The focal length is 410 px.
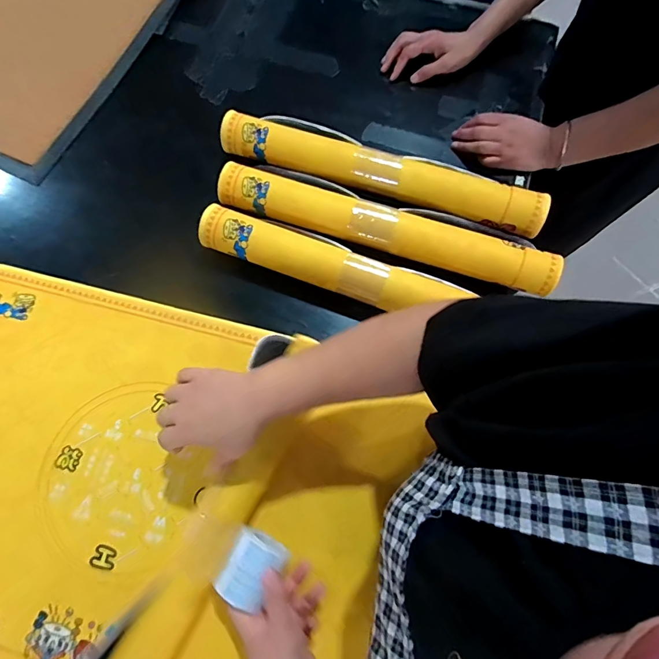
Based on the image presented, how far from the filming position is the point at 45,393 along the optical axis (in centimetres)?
54.5

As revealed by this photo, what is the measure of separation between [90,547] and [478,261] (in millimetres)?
621

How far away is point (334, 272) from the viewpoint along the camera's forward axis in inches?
21.75

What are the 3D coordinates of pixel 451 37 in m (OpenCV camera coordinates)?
(0.197, -0.471, 0.656)

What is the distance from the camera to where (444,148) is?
0.67m

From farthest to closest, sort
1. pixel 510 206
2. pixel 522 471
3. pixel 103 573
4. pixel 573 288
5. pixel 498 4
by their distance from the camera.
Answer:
pixel 573 288 → pixel 498 4 → pixel 510 206 → pixel 103 573 → pixel 522 471

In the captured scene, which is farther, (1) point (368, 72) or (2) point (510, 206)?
(1) point (368, 72)

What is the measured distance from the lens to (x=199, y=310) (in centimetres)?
59.3

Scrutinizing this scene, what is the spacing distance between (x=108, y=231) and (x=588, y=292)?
5.382 feet

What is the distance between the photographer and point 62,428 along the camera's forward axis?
536mm

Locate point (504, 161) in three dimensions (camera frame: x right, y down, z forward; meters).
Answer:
(0.271, -0.260, 0.628)

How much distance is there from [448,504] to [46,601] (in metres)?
0.51

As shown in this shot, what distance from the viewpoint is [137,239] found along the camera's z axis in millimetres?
639

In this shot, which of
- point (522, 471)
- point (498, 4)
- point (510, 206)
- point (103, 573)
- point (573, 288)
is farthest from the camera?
point (573, 288)

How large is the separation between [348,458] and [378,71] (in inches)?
25.57

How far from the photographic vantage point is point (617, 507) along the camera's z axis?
18.1 cm

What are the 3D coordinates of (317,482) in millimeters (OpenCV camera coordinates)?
(-16, 199, 529)

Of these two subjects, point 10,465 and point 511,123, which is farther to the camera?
point 511,123

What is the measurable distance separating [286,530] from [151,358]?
290mm

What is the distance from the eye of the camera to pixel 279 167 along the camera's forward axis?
63.4cm

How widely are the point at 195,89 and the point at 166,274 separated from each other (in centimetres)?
33.4

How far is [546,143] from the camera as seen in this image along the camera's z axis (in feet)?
2.02

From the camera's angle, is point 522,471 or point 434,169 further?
point 434,169
